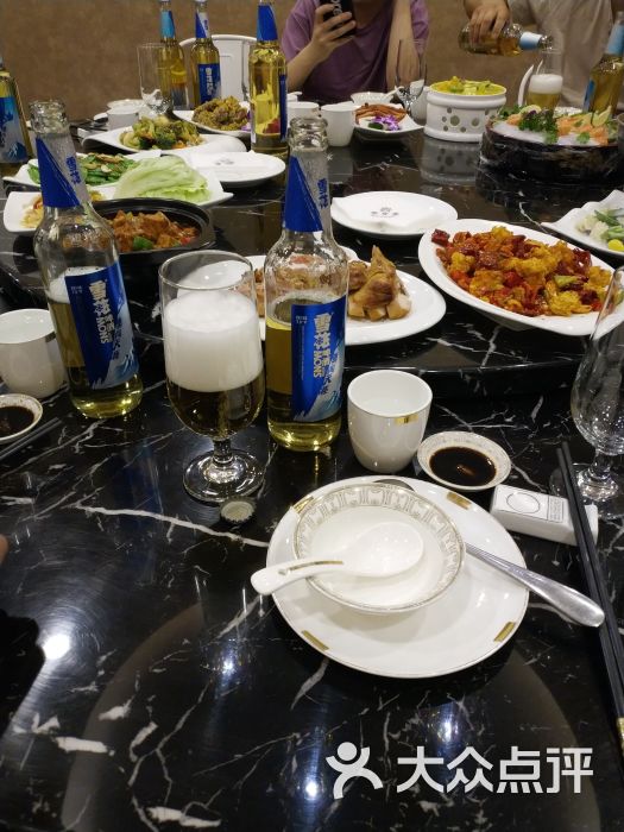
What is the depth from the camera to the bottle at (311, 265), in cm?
63.6
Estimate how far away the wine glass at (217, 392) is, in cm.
61.1
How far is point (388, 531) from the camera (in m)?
0.529
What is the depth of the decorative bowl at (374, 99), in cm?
187.0
